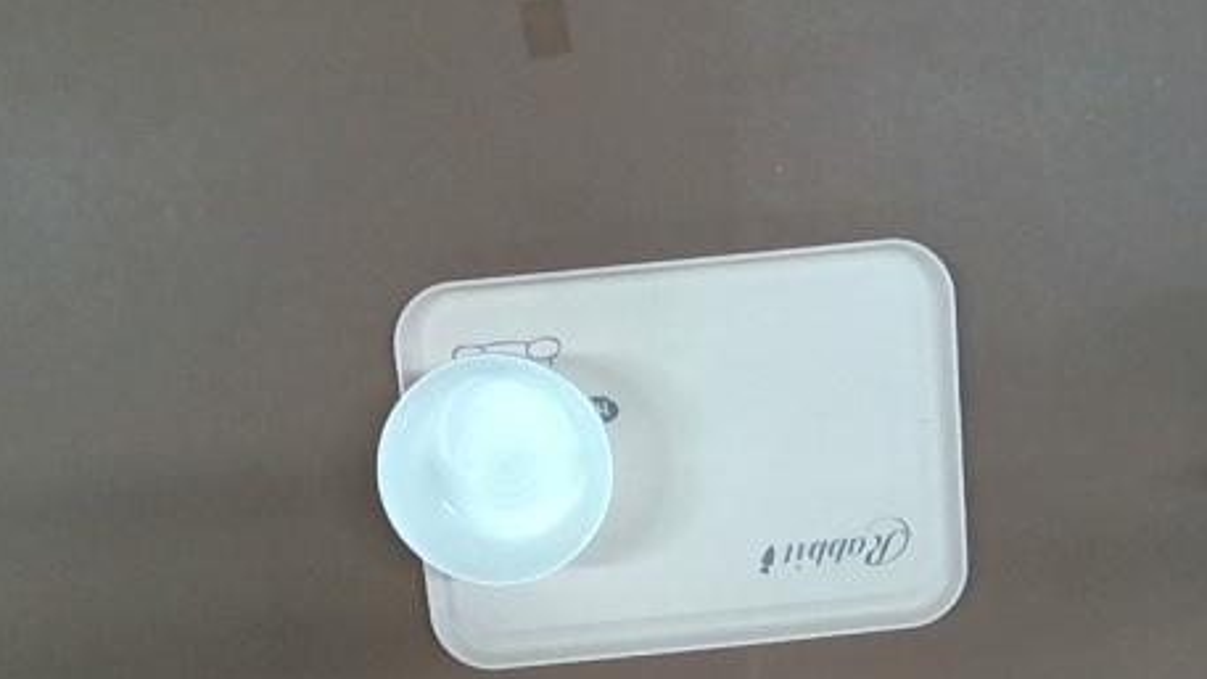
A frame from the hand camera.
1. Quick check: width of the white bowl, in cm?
~12.0 cm.
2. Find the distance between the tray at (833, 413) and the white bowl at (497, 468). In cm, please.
~18.8 cm.
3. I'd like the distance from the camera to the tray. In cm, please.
~57.3 cm.
